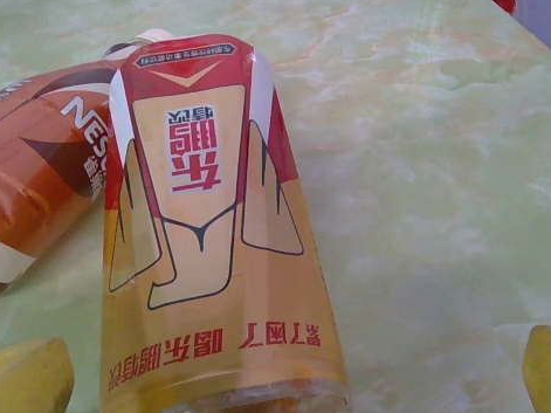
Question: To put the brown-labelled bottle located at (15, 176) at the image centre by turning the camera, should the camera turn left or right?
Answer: left

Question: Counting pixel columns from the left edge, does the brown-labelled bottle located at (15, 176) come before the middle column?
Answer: yes

